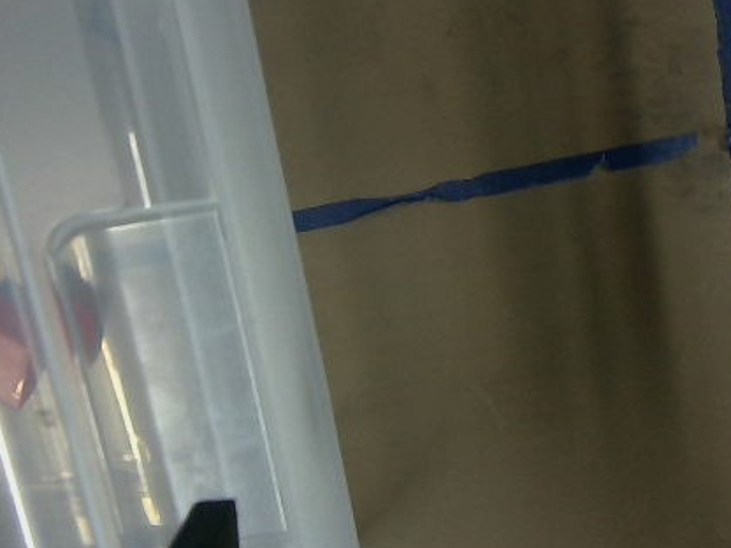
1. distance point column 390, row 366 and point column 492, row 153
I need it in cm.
Estimated: 10.6cm.
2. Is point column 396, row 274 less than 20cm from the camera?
nope
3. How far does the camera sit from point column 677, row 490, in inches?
Looks like 14.8in.
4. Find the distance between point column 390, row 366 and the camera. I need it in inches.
That's 14.5in.
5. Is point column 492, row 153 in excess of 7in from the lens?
yep
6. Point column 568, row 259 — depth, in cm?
Approximately 35.1cm.
